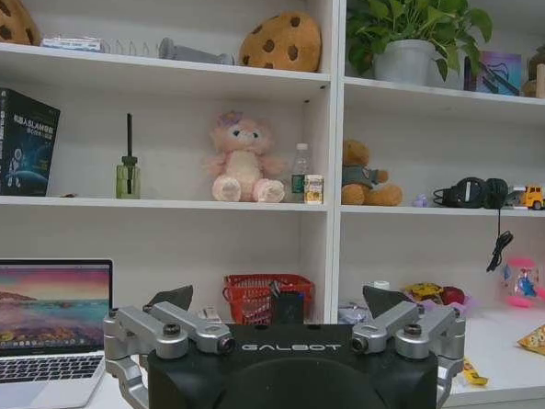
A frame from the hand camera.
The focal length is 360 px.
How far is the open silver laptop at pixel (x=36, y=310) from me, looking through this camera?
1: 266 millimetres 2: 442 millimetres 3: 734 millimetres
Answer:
3: 734 millimetres
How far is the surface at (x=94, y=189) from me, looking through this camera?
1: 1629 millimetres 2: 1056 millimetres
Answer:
2: 1056 millimetres
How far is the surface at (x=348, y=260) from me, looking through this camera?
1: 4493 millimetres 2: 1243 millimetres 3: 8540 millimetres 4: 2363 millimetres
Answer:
2: 1243 millimetres
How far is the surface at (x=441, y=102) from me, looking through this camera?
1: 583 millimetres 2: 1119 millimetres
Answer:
2: 1119 millimetres
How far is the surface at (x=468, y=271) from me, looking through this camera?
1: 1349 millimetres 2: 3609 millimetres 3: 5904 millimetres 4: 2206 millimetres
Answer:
1: 1349 millimetres
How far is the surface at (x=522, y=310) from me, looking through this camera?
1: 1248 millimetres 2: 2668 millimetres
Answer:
1: 1248 millimetres
